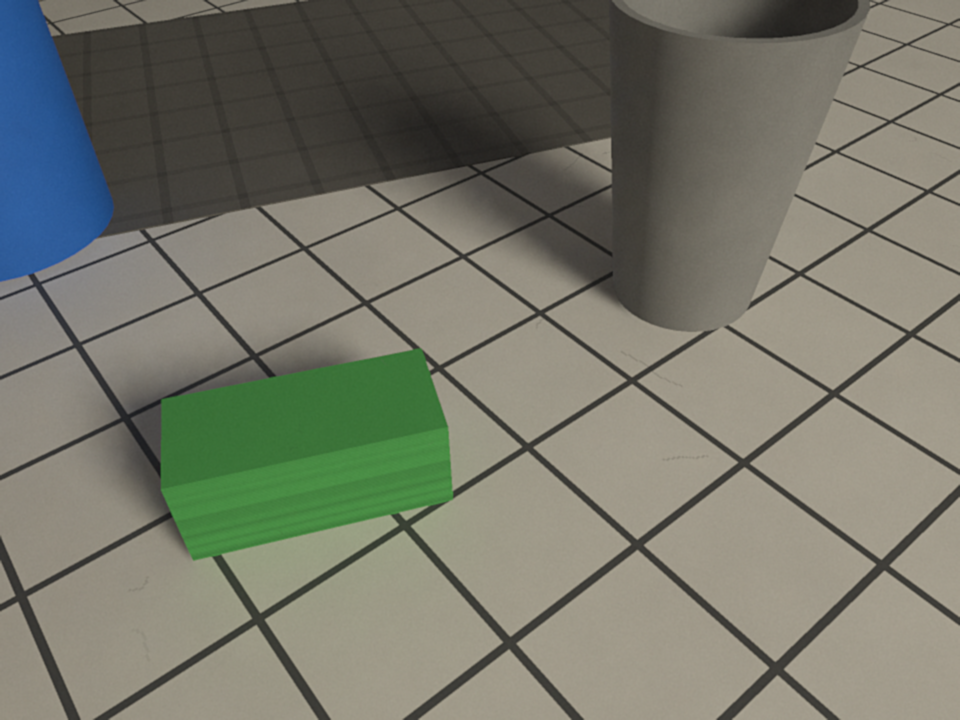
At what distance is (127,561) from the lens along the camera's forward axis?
0.728ft

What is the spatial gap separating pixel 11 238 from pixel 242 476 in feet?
0.56

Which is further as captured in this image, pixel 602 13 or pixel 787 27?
pixel 602 13

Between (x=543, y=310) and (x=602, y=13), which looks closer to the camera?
(x=543, y=310)

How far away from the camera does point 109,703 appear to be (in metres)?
0.19

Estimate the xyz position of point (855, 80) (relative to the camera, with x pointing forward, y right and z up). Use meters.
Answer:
(0.431, 0.197, 0.147)

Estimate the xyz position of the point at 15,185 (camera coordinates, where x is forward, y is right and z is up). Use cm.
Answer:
(29.7, -16.8, 6.3)

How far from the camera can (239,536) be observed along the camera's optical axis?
220 mm

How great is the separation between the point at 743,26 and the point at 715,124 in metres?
0.06

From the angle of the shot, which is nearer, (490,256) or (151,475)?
(151,475)

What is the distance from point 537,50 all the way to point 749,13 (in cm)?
21.8

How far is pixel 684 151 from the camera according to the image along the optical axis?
0.772 ft

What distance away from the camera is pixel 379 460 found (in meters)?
0.21

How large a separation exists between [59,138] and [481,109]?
0.20 m

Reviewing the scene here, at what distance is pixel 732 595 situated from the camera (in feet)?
0.69

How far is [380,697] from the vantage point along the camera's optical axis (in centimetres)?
19.3

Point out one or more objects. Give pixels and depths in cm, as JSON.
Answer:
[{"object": "cup", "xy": [713, 143], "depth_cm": 23.0}]

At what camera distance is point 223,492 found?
207mm
